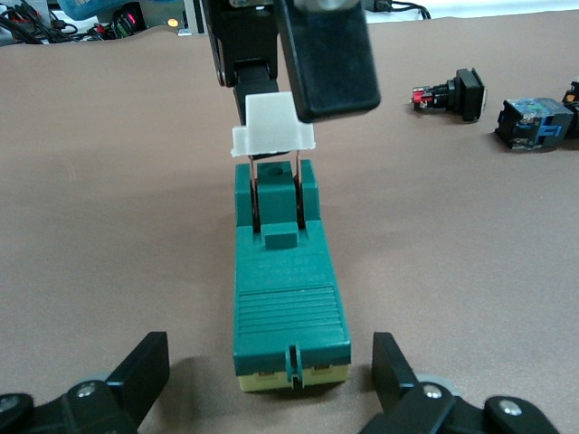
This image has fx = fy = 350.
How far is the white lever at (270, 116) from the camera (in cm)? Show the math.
Actual span ≈ 2.8 cm
Opposite edges: (268, 93), (274, 153)
Apparent span = √((274 - 268)² + (153 - 93)²) = 60 px
Depth = focal length · actual span / apparent span = 350 · 2.8 / 60 = 16.3 cm
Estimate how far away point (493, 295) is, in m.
0.178
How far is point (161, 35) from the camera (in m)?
0.610
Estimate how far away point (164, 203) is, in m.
0.245
